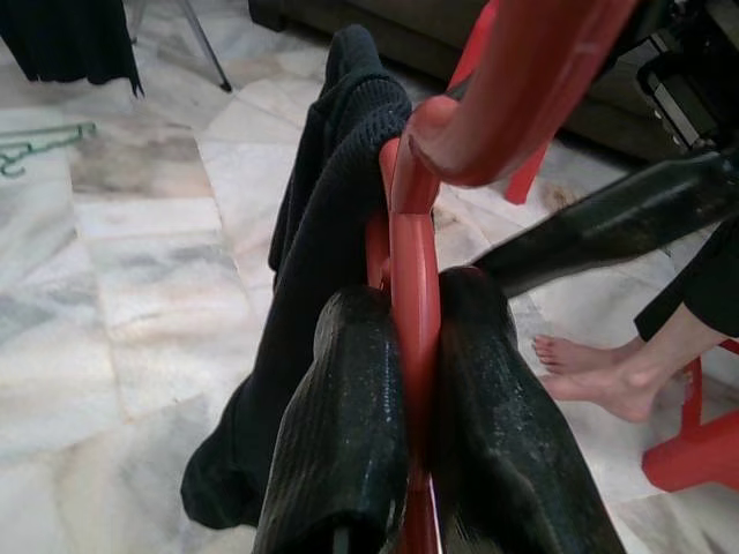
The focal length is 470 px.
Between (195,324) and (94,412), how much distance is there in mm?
227

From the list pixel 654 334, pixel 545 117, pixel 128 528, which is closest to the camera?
pixel 545 117

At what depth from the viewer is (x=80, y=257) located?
3.184ft

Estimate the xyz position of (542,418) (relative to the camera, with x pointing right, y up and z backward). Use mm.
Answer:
(21, -18, -58)

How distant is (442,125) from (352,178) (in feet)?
0.176

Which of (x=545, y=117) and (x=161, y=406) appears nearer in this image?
(x=545, y=117)

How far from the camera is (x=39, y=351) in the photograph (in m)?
0.841

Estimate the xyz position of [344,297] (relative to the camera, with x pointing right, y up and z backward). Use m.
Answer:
(-0.005, -0.004, -0.081)

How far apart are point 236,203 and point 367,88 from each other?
1.049m

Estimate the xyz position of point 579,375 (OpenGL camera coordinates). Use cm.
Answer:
(37.5, -18.5, -85.8)

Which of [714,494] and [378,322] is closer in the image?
[378,322]

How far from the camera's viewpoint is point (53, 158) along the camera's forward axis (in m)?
1.127

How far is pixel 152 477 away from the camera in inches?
29.67

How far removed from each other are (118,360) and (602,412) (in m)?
0.986

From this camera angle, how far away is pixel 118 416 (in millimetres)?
797

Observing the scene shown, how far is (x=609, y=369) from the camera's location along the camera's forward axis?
33.12 inches

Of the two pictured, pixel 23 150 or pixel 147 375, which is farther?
pixel 23 150

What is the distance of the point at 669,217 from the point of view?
10.3 cm

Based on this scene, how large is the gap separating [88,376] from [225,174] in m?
0.586

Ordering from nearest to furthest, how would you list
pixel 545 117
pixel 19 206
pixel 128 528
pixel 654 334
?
pixel 545 117 → pixel 128 528 → pixel 654 334 → pixel 19 206

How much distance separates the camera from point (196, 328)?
919 millimetres

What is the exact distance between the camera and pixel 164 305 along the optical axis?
36.91 inches

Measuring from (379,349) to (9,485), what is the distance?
0.914 m
